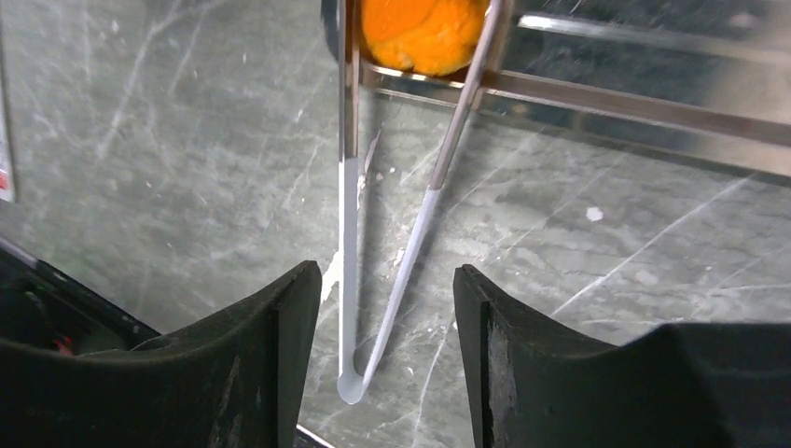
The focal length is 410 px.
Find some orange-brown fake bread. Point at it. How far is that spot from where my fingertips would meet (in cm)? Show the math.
Where the fingertips would meet: pixel (387, 273), depth ≈ 14.9 cm
Orange-brown fake bread: pixel (421, 33), depth ≈ 17.3 cm
Forward = object depth − fingertip depth = 17.3 − 14.9 = 2.4 cm
Right of the fingertips ≈ 1.4 cm
Down from the fingertips ≈ -10.0 cm
Distance = √(forward² + right² + down²) = √(2.4² + 1.4² + (-10.0)²) = 10.4 cm
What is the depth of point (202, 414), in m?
0.065
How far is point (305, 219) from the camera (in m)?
0.247
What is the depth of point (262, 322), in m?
0.092
